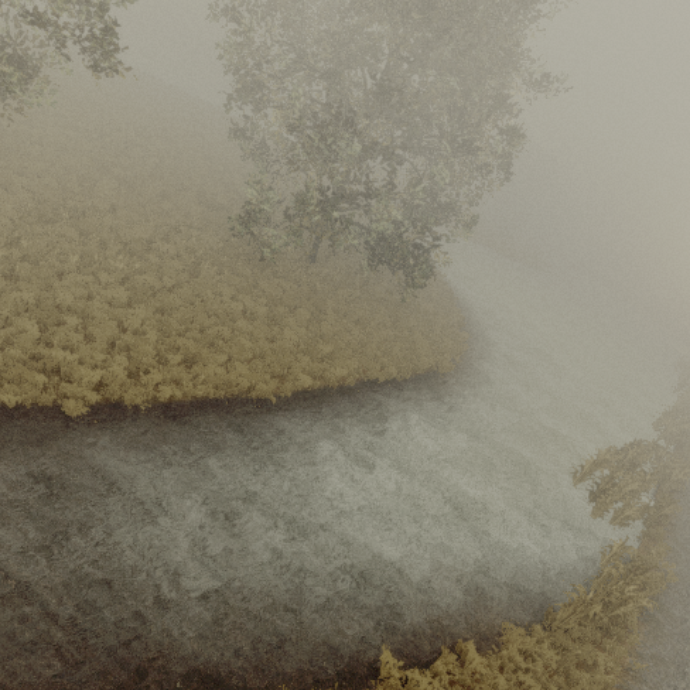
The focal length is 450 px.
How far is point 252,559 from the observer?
10.0 m

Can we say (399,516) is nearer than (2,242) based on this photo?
Yes

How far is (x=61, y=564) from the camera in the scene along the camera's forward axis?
326 inches

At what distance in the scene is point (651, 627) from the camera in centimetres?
1285

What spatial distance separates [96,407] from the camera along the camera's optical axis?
11.6 m

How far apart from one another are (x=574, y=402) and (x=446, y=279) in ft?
46.3

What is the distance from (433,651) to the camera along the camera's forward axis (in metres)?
9.91

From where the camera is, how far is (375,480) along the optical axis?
14006 mm

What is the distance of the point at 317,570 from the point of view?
34.4ft

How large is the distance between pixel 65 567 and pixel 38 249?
1136 centimetres

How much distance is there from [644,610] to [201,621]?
42.8ft

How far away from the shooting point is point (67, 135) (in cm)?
2472

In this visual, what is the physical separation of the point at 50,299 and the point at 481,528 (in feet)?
49.3

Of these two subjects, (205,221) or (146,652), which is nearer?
(146,652)

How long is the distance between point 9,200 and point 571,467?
23.9m

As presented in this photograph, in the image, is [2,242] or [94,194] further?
[94,194]

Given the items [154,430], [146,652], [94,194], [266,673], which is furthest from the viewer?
[94,194]

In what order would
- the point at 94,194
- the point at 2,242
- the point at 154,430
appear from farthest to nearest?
the point at 94,194, the point at 2,242, the point at 154,430

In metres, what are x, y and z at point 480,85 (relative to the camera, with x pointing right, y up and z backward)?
(5.95, 11.29, -20.79)

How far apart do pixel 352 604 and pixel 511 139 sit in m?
19.3

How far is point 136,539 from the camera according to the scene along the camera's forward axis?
9.28 m

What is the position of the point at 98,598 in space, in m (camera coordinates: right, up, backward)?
(-4.56, -4.72, -8.05)
